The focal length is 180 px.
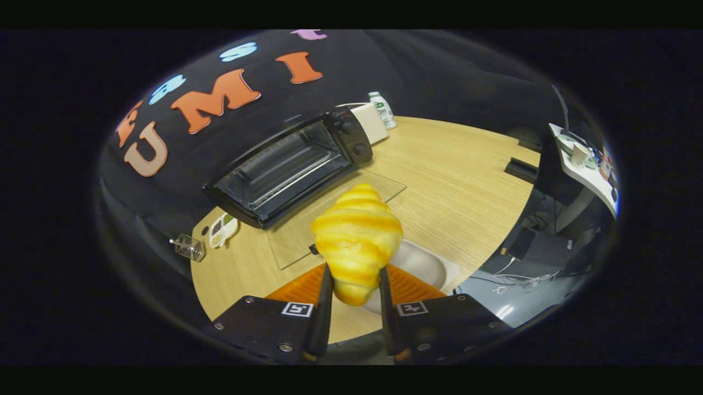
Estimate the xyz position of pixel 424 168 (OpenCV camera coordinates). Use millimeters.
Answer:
(156, -94, 382)

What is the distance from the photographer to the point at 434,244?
0.800 feet

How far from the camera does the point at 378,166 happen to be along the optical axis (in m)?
0.443

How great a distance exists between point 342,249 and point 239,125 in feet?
2.413

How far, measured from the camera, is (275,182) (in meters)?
0.424

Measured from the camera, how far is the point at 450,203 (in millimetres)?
289

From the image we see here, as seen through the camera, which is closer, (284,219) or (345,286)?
(345,286)

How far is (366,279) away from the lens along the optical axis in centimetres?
11.6

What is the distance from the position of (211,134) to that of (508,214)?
92.7 centimetres

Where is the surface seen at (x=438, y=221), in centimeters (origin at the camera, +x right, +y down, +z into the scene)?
(13.4, 3.2, 27.1)

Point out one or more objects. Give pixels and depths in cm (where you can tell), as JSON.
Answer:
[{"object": "white dish", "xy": [223, 229], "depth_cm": 43.7}, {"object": "white plate", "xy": [425, 264], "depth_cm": 22.4}, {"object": "yellow croissant", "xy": [357, 241], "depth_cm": 12.1}, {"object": "small wire basket", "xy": [188, 247]}, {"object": "black toaster oven", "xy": [290, 164]}, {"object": "wooden table", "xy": [456, 181], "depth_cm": 32.0}]

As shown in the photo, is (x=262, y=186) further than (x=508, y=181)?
Yes

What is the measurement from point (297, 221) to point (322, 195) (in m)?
0.096

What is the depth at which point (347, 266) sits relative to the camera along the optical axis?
0.117 m

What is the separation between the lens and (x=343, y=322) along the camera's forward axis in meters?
0.198

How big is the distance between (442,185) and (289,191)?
13.28 inches

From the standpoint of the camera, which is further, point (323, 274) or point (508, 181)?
point (508, 181)

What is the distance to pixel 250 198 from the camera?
389 mm
